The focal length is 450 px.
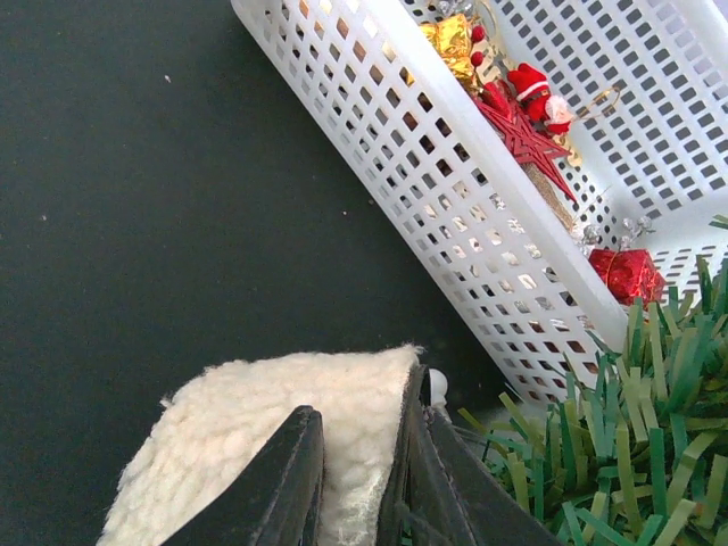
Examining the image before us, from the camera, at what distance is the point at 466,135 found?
133 millimetres

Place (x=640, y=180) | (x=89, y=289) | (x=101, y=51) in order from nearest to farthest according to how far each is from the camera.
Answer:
(x=89, y=289), (x=101, y=51), (x=640, y=180)

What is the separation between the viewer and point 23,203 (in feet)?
0.534

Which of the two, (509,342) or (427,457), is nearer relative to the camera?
(427,457)

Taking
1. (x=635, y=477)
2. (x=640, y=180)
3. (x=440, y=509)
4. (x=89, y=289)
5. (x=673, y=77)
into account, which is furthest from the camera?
(x=640, y=180)

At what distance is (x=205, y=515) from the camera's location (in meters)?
0.054

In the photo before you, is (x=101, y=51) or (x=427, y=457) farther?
(x=101, y=51)

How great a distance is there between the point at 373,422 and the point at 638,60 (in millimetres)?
324

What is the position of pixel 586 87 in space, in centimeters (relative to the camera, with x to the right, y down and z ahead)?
(16.0, -13.6, 32.0)

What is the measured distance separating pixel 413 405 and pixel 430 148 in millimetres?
110

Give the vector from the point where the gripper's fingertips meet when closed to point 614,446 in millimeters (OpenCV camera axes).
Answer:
(55, 5, 3)

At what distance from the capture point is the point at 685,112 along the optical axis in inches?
11.68

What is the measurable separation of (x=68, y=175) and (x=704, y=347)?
8.37 inches

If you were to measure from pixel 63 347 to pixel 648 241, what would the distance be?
363mm

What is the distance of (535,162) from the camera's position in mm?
272

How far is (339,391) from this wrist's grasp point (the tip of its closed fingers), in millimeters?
15

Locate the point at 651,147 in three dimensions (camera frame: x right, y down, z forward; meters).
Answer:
(0.204, -0.092, 0.315)

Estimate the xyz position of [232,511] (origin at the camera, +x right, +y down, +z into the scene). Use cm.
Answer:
(-1.6, 2.9, 5.5)

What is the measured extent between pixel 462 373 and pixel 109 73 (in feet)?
0.709

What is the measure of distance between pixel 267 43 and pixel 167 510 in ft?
0.682

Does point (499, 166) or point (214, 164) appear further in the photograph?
point (214, 164)

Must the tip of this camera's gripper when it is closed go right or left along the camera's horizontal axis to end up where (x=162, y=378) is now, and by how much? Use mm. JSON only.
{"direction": "left", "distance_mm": 77}

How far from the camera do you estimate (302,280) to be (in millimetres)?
205

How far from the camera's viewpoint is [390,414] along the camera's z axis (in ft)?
0.323

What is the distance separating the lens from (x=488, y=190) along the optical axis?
0.155 m

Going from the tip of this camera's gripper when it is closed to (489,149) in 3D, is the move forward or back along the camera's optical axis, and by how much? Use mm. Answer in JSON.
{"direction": "forward", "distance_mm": 36}

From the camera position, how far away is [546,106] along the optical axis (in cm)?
31.0
